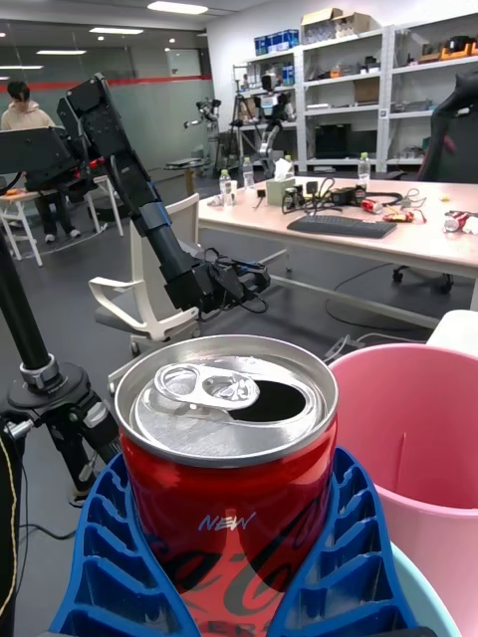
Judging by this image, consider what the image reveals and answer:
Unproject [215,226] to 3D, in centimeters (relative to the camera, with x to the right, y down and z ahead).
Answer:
(-11.2, -49.6, 205.4)

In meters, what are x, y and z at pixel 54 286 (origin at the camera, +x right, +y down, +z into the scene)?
(-1.723, -0.328, 3.678)

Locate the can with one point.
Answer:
[227, 455]

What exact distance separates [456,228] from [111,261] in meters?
3.395

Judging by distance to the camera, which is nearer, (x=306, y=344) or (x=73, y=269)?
(x=306, y=344)

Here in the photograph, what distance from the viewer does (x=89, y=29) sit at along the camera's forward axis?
19.692ft

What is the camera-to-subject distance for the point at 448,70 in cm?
529.5

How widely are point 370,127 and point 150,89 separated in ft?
12.313

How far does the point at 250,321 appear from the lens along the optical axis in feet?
8.527

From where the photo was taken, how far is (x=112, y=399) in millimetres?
1997

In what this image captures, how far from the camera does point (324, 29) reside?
585.0 centimetres

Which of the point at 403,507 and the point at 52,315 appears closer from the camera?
the point at 403,507

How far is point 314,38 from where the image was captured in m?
6.001

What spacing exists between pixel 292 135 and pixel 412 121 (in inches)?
79.54

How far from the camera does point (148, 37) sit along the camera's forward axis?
21.326 feet

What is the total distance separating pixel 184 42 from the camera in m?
6.851

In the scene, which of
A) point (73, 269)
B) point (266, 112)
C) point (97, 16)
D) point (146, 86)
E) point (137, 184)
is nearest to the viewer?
point (137, 184)

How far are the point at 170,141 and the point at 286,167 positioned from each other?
18.739ft
